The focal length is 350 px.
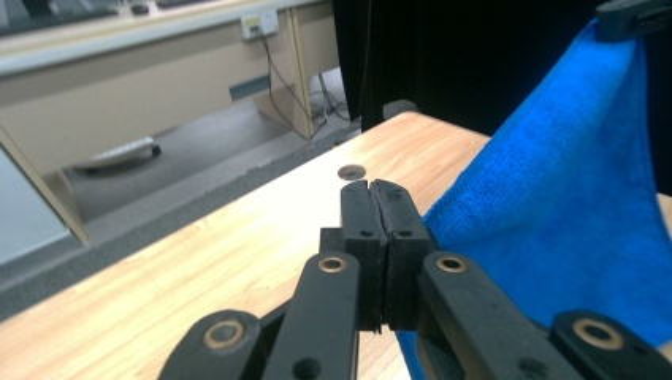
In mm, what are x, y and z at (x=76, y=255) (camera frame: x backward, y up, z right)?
(-1329, -256, -1013)

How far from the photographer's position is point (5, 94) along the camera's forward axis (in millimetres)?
1081

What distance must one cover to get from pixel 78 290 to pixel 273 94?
5.235 feet

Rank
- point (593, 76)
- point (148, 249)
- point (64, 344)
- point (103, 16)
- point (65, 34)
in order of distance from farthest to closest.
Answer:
point (103, 16) → point (65, 34) → point (148, 249) → point (64, 344) → point (593, 76)

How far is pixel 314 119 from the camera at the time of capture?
2.019 m

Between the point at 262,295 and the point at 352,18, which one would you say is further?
the point at 352,18

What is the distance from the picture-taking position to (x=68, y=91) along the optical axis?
1.176 meters

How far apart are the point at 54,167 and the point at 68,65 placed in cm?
37.3

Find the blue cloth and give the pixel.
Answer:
(555,206)

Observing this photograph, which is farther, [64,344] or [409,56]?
[409,56]

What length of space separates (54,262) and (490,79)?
1.833 meters

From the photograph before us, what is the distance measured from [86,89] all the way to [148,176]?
0.606 meters

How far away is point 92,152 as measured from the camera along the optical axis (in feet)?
4.289

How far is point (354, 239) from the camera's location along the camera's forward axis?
8.0cm

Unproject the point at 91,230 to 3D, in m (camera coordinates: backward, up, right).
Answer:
(-1.443, -0.170, -1.039)

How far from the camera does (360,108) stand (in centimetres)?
171.8

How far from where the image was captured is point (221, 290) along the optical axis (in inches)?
16.47

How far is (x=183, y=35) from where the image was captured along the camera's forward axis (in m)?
1.324
